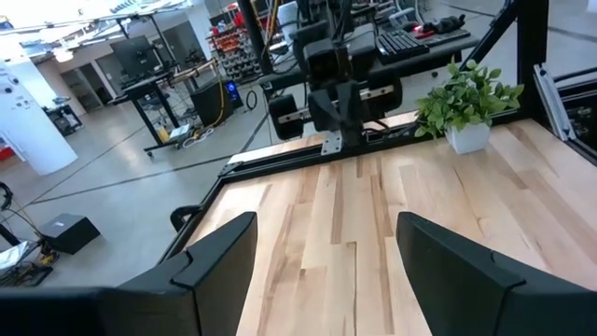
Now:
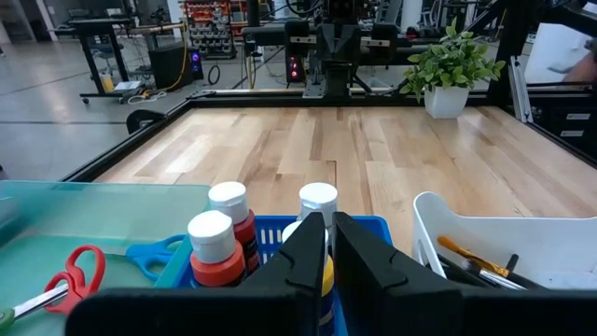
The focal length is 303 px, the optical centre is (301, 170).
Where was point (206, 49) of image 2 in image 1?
[240, 75]
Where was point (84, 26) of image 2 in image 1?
[134, 91]
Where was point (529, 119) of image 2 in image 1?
[570, 136]
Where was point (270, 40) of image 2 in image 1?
[285, 82]
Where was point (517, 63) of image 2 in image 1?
[543, 72]
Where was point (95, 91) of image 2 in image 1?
[155, 143]
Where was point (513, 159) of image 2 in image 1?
[548, 208]
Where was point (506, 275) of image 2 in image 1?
out of view
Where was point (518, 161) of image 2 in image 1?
[554, 212]
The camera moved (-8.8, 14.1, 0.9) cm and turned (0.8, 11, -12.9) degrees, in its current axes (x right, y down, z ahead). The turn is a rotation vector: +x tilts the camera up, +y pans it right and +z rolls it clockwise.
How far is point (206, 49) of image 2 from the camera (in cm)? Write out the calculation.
In image 1: (240, 75)
Lens distortion: small
With the camera's turn undone = (240, 75) rotated by (-0.8, -11, 12.9) degrees = (201, 56)
Shift in y = 56 - 49 = 7 px, too small to triangulate
Estimated depth ≈ 546.9 cm
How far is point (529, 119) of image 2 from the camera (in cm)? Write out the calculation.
In image 1: (570, 136)
Lens distortion: small
With the camera's turn undone = (570, 136) rotated by (-0.8, -11, 12.9) degrees = (481, 191)
Shift in y = 191 - 119 = 72 px
Pixels from centre = 191 - 170 = 21 px
Depth = (focal length · move down - pixels from centre · move ahead) / shift = (303 · 14.1 - 21 · 0.9) / 72 = (4272.3 - 18.9) / 72 = 4253.4 / 72 = 59.1 cm
